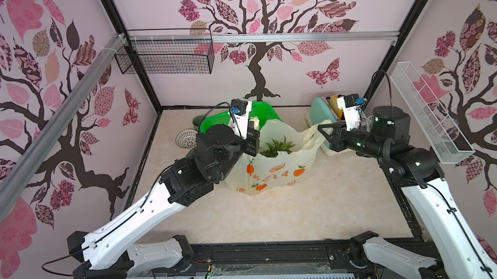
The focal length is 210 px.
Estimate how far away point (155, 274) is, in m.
0.727
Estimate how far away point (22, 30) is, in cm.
53.1
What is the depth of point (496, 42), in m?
0.592
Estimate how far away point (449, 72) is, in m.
0.731
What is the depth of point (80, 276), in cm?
35.9
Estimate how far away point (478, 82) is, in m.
0.640
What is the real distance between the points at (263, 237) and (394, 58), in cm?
98.7
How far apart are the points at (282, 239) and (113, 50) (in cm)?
95.8
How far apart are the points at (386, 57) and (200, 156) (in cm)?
103.1
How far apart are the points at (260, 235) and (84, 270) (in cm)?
56.9
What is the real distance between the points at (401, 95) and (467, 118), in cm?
25.0
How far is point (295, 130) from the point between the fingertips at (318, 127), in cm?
12.5
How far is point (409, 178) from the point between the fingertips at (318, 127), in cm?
26.8
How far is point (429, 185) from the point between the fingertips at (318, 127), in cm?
29.6
